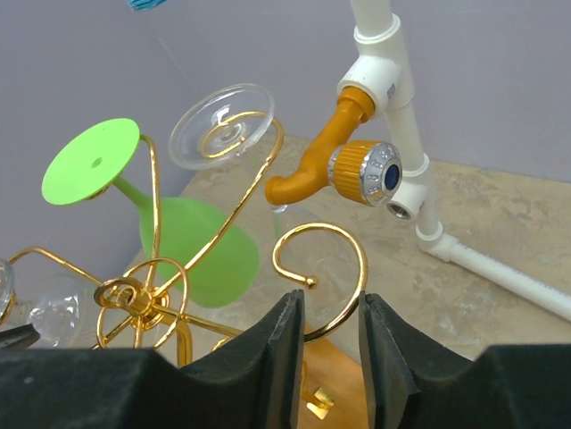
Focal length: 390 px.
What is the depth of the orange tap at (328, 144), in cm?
27.2
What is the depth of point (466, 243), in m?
0.51
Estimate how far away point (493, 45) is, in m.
0.41
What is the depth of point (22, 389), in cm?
3.1
